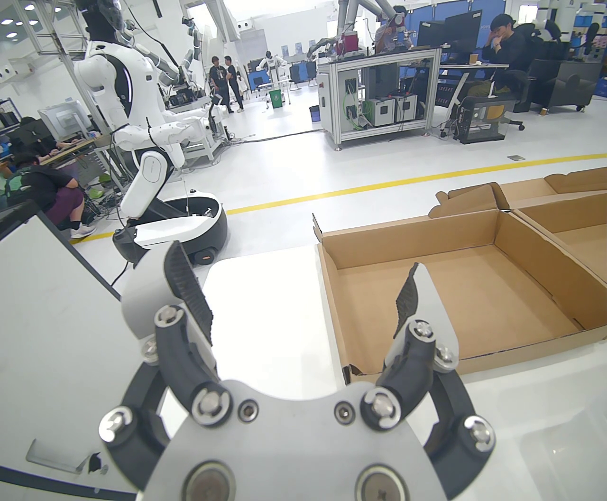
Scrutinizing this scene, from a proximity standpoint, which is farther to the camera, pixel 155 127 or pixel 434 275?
pixel 155 127

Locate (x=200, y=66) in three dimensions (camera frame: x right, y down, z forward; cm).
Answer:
(-161.9, -317.2, 367.5)

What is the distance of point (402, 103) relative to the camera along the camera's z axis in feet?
8.463

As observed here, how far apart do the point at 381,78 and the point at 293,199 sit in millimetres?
2122

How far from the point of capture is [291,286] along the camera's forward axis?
0.417 metres

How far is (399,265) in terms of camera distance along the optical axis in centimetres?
39.7

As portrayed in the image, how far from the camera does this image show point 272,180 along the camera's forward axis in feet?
8.212

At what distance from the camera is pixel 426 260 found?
0.394m

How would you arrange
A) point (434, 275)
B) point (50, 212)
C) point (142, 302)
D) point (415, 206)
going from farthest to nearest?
1. point (50, 212)
2. point (415, 206)
3. point (434, 275)
4. point (142, 302)

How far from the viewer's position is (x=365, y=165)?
93.79 inches

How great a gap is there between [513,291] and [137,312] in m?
0.445

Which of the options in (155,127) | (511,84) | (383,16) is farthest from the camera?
(383,16)

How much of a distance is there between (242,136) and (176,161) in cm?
320.7

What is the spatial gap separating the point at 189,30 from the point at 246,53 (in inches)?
94.64

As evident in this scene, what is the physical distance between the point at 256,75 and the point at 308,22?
1.619 metres

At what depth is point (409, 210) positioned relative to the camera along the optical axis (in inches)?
66.25

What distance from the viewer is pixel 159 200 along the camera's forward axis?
1.566 metres

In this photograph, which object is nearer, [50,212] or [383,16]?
[50,212]

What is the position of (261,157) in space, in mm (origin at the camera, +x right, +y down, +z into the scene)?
(-474, -1314, 3090)

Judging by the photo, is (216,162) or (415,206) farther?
(216,162)

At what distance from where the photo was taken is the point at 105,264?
1875 mm

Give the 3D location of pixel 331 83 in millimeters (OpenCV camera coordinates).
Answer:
(393, -1856, 2405)

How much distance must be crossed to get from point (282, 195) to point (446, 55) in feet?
8.171
